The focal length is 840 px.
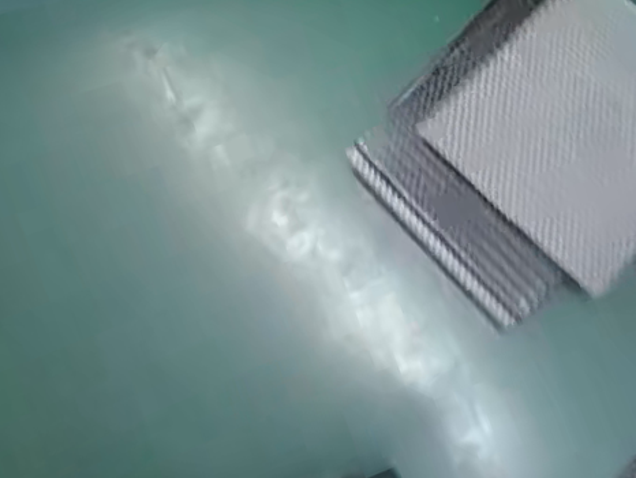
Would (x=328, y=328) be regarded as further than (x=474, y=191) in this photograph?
Yes

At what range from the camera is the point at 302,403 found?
1.571 feet

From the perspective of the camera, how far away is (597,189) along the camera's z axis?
33.1 cm

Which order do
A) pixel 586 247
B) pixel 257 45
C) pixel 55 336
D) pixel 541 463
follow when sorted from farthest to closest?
pixel 257 45
pixel 55 336
pixel 541 463
pixel 586 247

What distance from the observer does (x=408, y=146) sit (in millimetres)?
342

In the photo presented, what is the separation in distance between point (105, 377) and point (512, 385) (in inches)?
8.59

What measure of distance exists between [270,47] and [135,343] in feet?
0.697

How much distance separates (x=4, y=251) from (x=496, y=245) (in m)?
0.266

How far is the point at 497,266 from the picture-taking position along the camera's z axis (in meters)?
0.334

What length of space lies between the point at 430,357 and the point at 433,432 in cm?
4.2

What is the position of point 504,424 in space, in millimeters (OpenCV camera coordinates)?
(99, 97, 445)

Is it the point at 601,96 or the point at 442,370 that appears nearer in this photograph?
the point at 601,96

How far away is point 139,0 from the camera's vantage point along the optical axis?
1.865 ft

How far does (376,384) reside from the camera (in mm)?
478

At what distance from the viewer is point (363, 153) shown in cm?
34.7

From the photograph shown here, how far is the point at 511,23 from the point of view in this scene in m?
0.348

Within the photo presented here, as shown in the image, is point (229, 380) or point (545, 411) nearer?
point (545, 411)

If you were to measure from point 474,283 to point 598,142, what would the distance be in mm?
78

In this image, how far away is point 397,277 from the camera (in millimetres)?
499

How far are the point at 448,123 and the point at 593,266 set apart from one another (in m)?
0.082

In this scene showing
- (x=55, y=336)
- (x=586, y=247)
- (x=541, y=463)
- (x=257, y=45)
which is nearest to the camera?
(x=586, y=247)

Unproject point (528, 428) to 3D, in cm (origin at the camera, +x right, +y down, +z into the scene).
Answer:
(11.0, 9.8, 43.8)

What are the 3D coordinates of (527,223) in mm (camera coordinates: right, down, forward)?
(85, -6, 332)
